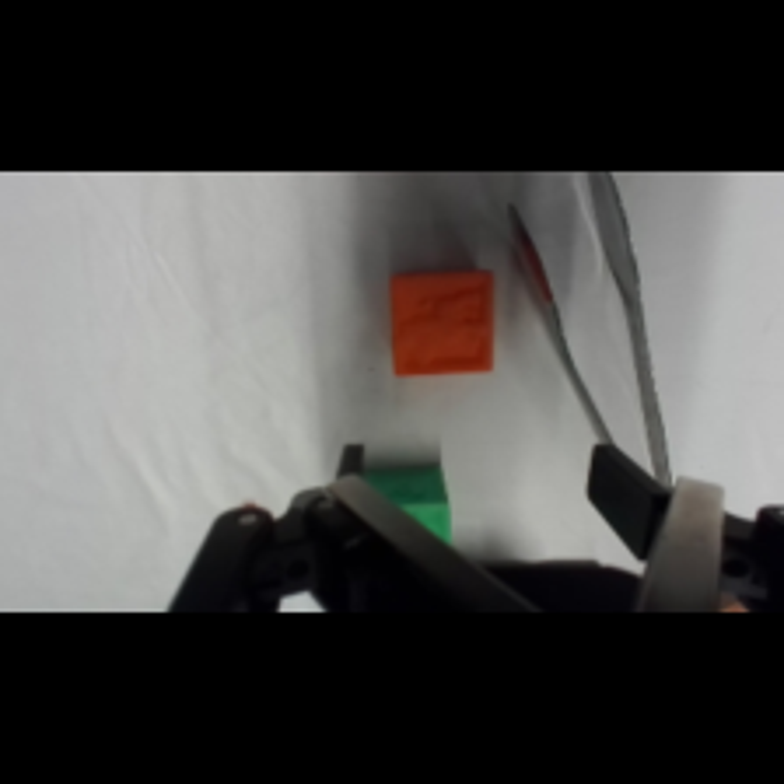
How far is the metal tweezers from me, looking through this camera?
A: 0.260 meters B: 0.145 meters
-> A: 0.260 meters
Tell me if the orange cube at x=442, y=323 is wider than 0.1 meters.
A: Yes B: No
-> B: No
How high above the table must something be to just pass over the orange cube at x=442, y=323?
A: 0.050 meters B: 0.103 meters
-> A: 0.050 meters
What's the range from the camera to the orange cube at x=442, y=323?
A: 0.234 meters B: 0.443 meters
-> A: 0.234 meters
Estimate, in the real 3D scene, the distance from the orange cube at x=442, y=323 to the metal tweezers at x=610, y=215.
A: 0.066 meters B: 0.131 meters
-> B: 0.131 meters
